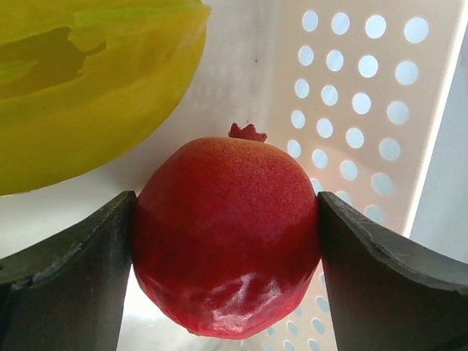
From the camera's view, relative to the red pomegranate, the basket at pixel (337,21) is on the right.
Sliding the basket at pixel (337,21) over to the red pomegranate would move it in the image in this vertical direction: down.
